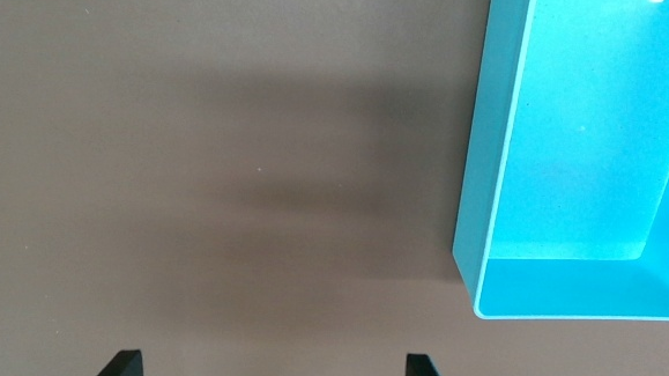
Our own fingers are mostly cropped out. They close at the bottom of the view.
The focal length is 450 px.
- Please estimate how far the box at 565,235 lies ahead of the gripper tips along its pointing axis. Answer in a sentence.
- The approach-axis offset between the TCP and the box at 565,235 is 329mm.
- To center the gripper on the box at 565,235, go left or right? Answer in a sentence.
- The side of the gripper that the box at 565,235 is on is the right.
